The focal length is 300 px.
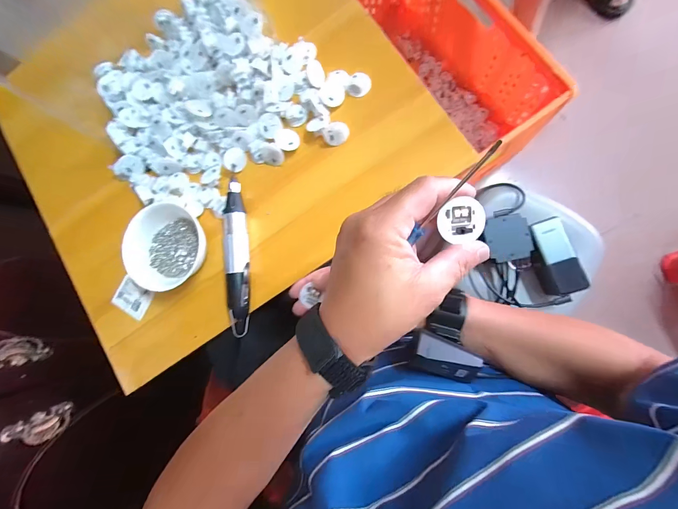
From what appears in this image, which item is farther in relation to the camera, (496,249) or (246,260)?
(496,249)

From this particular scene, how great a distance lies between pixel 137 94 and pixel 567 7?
117.7 cm

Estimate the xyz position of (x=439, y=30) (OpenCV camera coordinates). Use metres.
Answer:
(0.265, -0.590, 0.804)

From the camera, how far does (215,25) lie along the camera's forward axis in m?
0.44

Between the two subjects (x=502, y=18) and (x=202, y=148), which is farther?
(x=502, y=18)

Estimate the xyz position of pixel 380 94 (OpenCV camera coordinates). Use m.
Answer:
(0.057, -0.223, 0.424)

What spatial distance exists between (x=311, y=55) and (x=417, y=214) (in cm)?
36.7

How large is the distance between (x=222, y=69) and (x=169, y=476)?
18.82 inches

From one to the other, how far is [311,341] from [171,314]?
1.070 ft

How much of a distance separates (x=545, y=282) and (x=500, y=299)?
85mm

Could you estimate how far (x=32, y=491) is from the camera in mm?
367

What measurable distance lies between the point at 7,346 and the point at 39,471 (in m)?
0.17

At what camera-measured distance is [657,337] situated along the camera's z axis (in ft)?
2.74

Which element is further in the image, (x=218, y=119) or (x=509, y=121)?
(x=509, y=121)

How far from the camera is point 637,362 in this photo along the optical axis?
266 mm

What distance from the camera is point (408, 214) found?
19.0 centimetres

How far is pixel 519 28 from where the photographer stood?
0.60m

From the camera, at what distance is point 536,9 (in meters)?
0.73

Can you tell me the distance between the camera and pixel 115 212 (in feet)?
1.71

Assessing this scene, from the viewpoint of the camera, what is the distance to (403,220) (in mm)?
189

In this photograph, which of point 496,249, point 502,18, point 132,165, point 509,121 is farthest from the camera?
point 509,121

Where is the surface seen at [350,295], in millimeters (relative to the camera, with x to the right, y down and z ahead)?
(7, 26, 197)

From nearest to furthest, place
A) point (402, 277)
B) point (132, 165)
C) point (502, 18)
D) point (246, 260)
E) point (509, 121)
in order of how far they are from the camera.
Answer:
point (402, 277), point (246, 260), point (132, 165), point (502, 18), point (509, 121)
